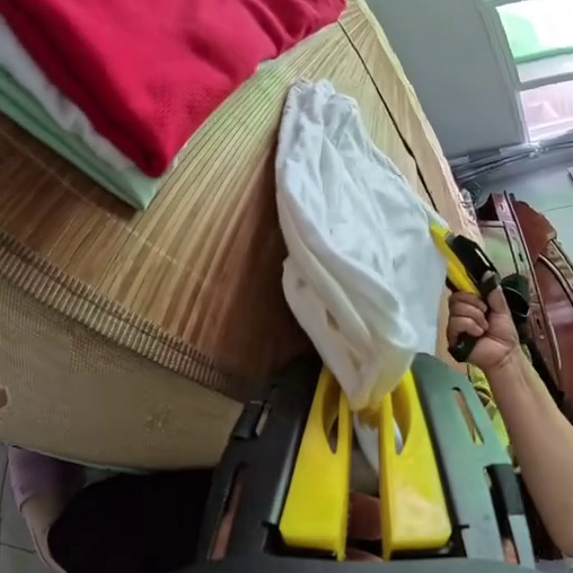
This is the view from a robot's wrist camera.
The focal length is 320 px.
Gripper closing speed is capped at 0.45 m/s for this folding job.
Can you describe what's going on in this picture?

A gripper is holding one end of a crumpled piece of fabric over a slatted mat, while a hand with a second gripping tool works at its side and folded cloths lie nearby.

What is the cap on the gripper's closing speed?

0.45 m/s

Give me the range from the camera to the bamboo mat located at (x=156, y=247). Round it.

19cm

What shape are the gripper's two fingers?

They are long wedges that narrow toward the tips, with elongated openings in them.

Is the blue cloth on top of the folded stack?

No, the top cloth is red.

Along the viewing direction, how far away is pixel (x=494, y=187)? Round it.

280cm

